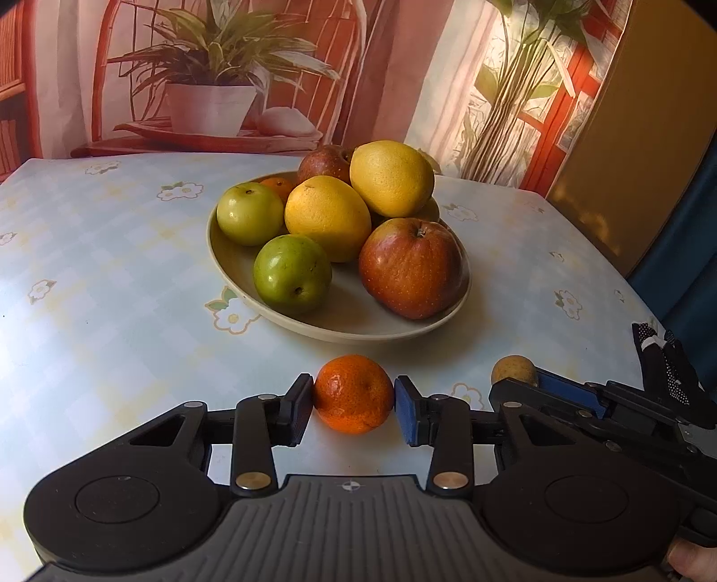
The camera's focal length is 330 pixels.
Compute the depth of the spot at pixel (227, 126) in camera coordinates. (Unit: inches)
approx. 16.9 inches
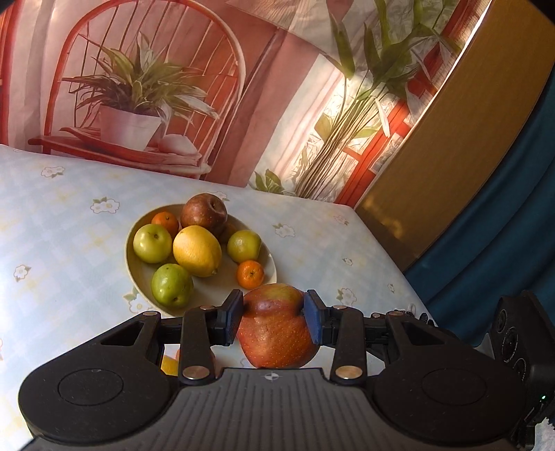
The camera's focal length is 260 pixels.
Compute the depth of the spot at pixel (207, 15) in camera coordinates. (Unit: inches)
approx. 13.0 inches
